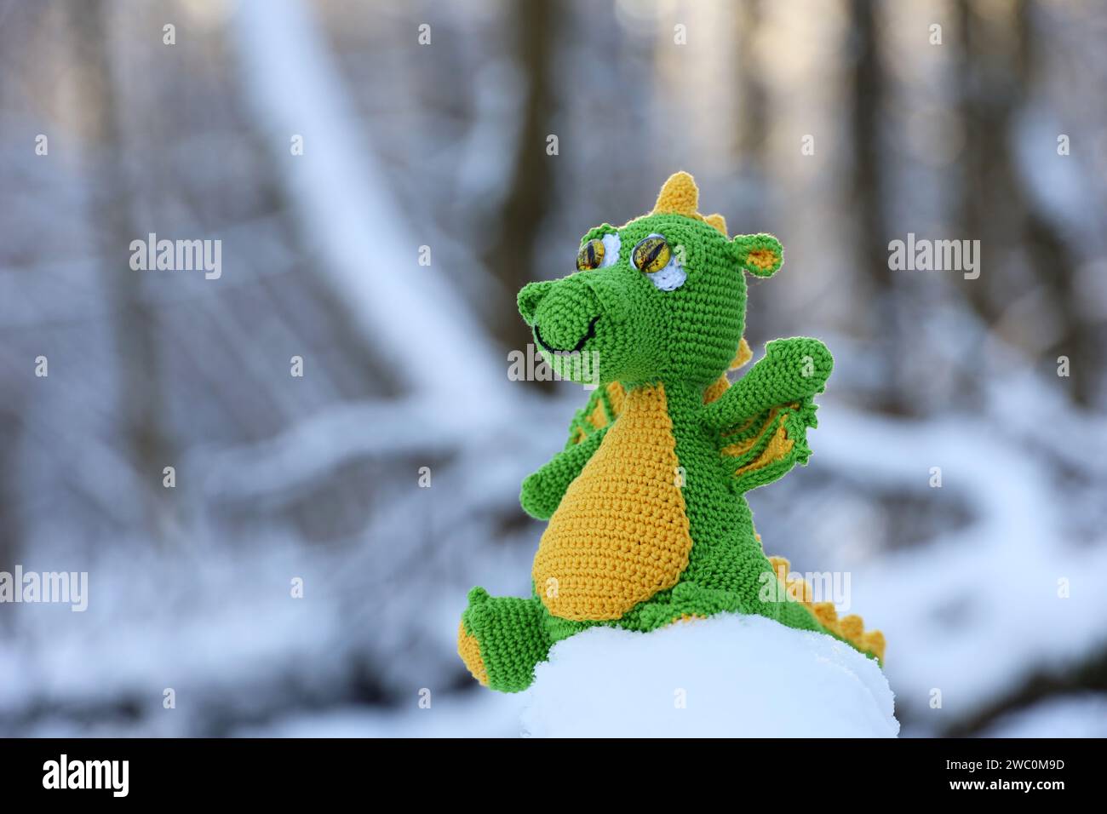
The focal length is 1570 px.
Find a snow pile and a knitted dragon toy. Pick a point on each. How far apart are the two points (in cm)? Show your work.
Snow pile: pixel (708, 685), depth ≈ 67.4 cm
Knitted dragon toy: pixel (656, 448), depth ≈ 72.6 cm
Gap across the image ≈ 10.2 cm
Depth gap = 72.6 - 67.4 = 5.2 cm
Distance = sqrt(gap across the image^2 + depth gap^2) = sqrt(10.2^2 + 5.2^2) = 11.4 cm
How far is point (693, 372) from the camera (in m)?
0.744
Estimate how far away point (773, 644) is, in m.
0.687
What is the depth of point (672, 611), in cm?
69.5
